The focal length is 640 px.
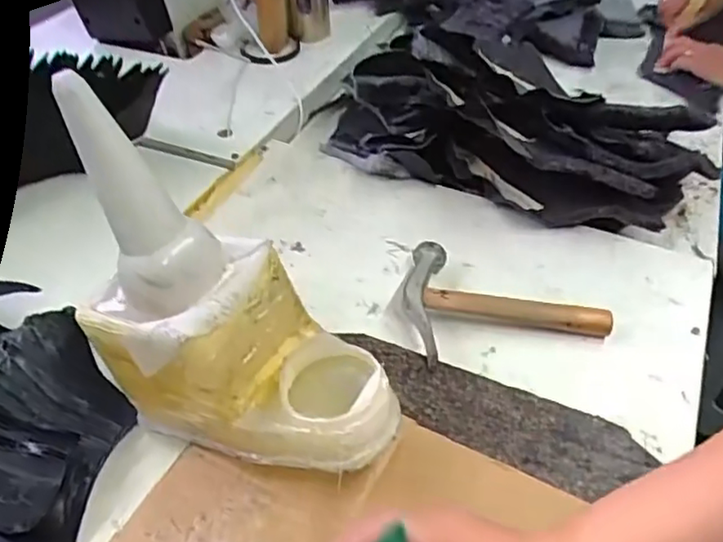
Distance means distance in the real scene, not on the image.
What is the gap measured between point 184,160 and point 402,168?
0.918 feet

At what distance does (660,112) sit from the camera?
628 millimetres

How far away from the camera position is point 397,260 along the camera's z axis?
646mm

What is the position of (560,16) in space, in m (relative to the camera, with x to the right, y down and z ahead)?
(0.344, -0.439, 1.097)

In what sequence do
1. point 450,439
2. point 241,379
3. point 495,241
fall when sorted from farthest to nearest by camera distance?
point 495,241
point 450,439
point 241,379

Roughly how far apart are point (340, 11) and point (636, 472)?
2.882 feet

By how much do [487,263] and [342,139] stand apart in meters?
0.275

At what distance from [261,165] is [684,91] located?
654mm

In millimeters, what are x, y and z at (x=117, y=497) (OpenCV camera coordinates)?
(-179, 166, 464)

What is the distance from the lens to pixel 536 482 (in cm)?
44.3

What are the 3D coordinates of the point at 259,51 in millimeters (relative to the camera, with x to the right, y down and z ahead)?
(-156, -334, 967)

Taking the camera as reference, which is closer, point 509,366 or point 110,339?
point 110,339

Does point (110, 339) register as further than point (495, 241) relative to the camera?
No

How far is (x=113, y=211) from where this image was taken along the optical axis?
0.399m

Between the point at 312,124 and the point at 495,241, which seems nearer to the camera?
the point at 495,241

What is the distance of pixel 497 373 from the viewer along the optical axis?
0.542 meters

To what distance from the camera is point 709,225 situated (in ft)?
2.451

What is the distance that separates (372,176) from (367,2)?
50.2cm

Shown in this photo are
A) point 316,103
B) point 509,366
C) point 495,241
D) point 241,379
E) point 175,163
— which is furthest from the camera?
point 316,103

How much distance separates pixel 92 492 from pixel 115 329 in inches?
5.56

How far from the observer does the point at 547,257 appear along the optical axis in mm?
642

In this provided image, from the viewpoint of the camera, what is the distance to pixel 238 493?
0.442m

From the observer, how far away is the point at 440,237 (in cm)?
66.6
